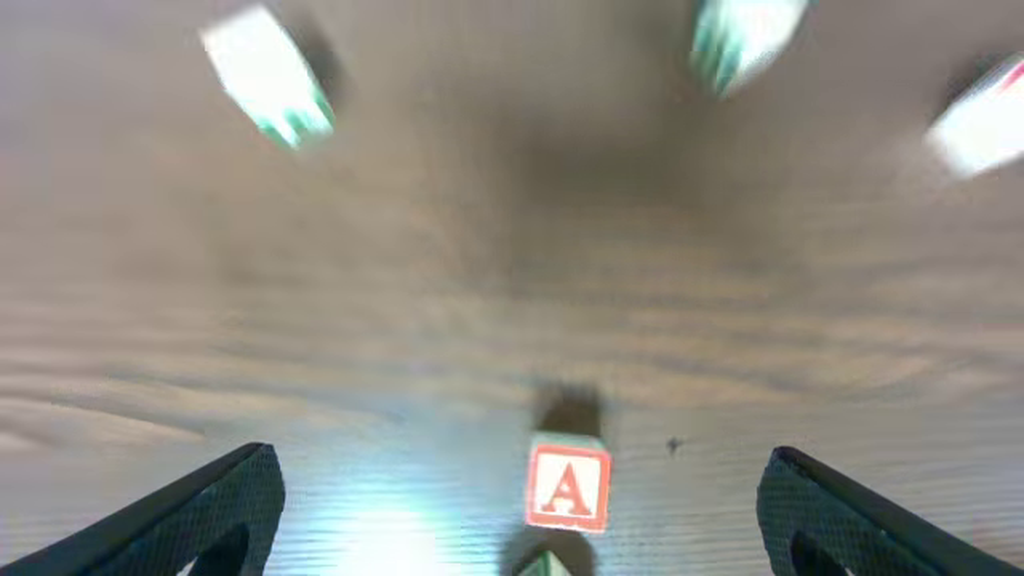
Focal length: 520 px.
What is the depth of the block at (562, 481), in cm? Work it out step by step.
True span: about 3.1 cm
Edges: (529, 479), (609, 485)
Span in pixels = sqrt((609 - 529)^2 + (485 - 479)^2) = 80 px
Distance = focal length * true span / span in pixels = 520 * 3.1 / 80 = 20.1 cm
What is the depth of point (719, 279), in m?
0.238
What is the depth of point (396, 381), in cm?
23.5
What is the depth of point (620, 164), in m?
0.244
